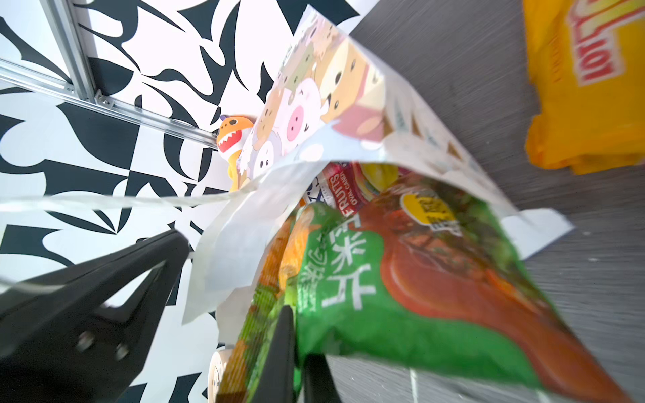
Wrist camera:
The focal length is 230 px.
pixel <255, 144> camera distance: 0.253 meters
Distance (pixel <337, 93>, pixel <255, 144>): 0.137 meters
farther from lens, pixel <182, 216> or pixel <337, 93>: pixel <182, 216>
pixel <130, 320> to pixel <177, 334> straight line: 0.598 meters
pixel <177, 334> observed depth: 0.607 meters
